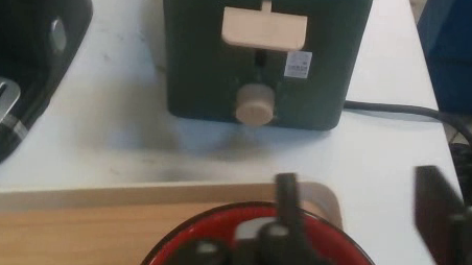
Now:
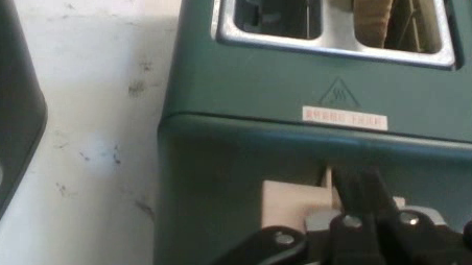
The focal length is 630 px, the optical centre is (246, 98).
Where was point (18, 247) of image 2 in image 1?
[77, 91]
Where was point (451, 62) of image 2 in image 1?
out of view
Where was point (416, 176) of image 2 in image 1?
[317, 6]
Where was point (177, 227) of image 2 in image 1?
[179, 55]
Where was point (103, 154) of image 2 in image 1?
[133, 35]
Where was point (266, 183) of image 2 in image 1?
[226, 8]
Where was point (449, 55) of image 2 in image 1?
out of view
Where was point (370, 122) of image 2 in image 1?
out of view
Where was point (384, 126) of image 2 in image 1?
out of view
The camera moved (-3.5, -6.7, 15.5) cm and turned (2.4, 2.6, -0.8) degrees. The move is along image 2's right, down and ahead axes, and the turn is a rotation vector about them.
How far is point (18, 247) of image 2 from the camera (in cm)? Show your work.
In image 1: (77, 91)
Lens distortion: small
Corrected for the turn = (77, 91) rotated by (-2.4, -2.6, 0.8) degrees = (46, 115)
Disparity in y = 115 − 247 = -132 px
Pixels from centre = 115 − 98 = 17 px
Depth = (focal length × move down − pixels from centre × move ahead) / disparity = (630 × (-6.7) − 17 × 15.5) / (-132) = (-4221 − 263.5) / (-132) = -4484.5 / (-132) = 34.0 cm
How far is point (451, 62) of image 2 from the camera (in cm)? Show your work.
In image 1: out of view, so can't triangulate
Depth ≈ 24.3 cm
